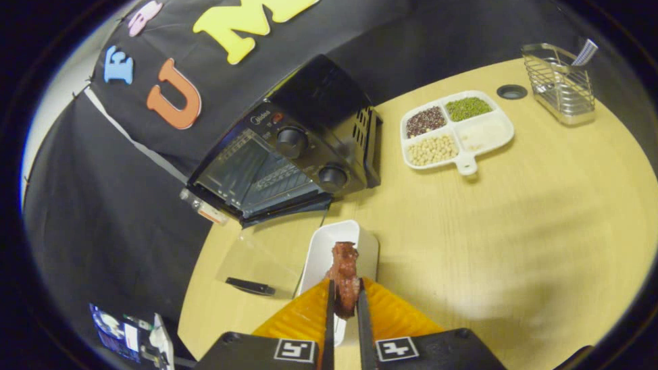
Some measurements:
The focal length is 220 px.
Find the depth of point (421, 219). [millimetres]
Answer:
About 224 mm from the camera.
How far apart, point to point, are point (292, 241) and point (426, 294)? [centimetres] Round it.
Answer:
Straight line: 25 cm.
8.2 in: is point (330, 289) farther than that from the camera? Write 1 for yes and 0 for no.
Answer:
0
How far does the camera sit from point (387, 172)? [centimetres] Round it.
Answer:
Maybe 31 cm.
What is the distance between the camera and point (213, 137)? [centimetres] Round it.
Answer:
About 72 cm.
